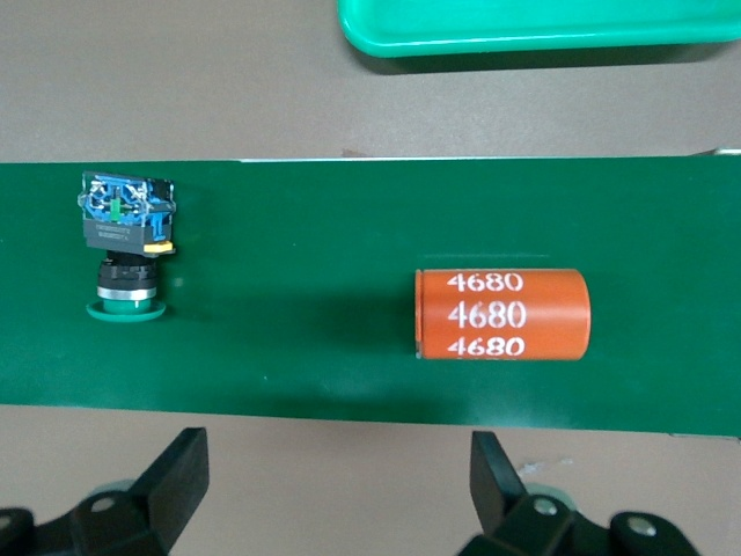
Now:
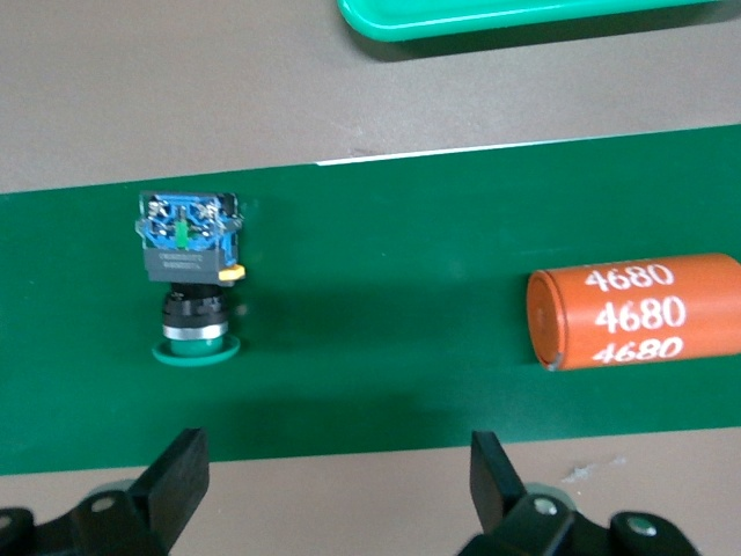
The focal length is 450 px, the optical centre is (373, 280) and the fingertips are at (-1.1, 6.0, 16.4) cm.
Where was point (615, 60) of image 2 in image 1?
[591, 89]
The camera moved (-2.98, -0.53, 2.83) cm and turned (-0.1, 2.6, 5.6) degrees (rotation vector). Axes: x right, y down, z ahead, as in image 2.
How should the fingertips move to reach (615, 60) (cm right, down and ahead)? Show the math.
In image 1: (591, 89)
Lens distortion: small
Without the rotation = (591, 89) rotated by (0.1, -2.6, -5.6) degrees = (547, 73)
Shift in x = 547 - 615 = -68 px
Pixels from centre = 547 - 373 = 174 px
Depth = (focal length * move right - pixels from centre * move ahead) / shift = (450 * (-2.98) - 174 * 2.83) / (-68) = (-1341 - 492.42) / (-68) = -1833.42 / (-68) = 27.0 cm
Right of the camera ~ 14.8 cm
Down from the camera ~ -13.3 cm
Offset = (right, down, depth) - fingertips = (14.8, -13.3, 27.0) - (-1.1, 6.0, 16.4) = (15.9, -19.3, 10.6) cm
If I closed now, would that point be between the fingertips? no
